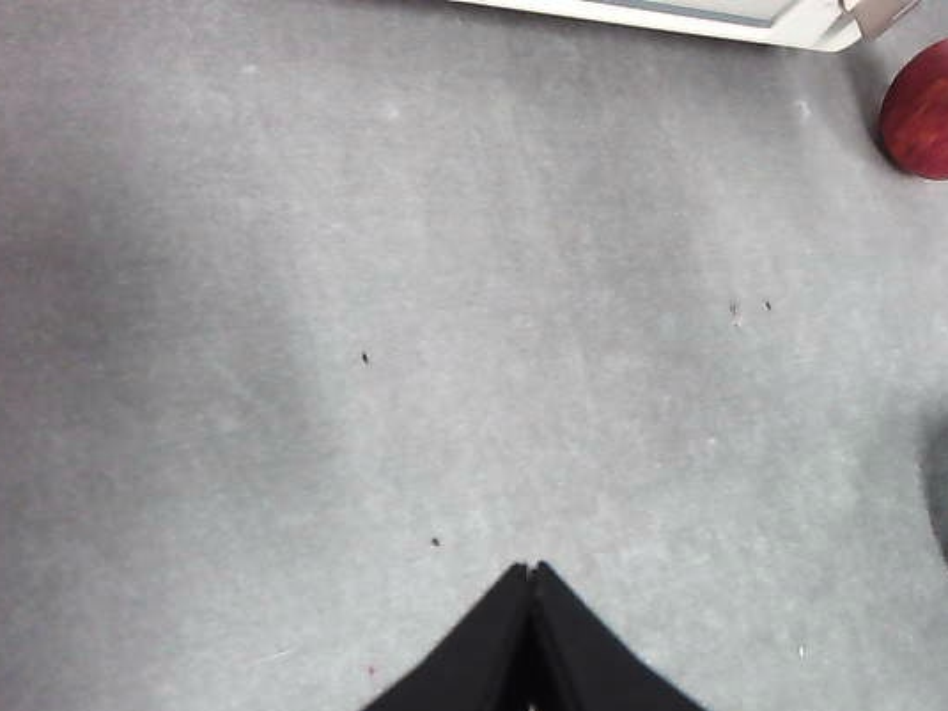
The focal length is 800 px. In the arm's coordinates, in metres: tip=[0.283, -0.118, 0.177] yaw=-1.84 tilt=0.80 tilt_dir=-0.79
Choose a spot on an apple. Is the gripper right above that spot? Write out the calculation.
Apple: pixel (943, 112)
Where the gripper would land: (300, 658)
Error right in the image ~ 0.316 m
Error up in the image ~ 0.292 m
Image right, in the arm's axes = (cos(yaw), sin(yaw)) = (cos(-1.84), sin(-1.84)) = (-0.266, -0.964)
Image up, in the arm's axes = (-sin(yaw), cos(yaw)) = (0.964, -0.266)
Move = error right * image right + error up * image up = 0.316 * (-0.266, -0.964) + 0.292 * (0.964, -0.266) = (0.197, -0.382) m
Goal = tip + move = (0.283, -0.118) + (0.197, -0.382) = (0.480, -0.500) m
Distance to move = sqrt(0.197**2 + (-0.382)**2) = 0.430 m
Lined up (within 0.02 m)? 0.430 >= 0.02, so no
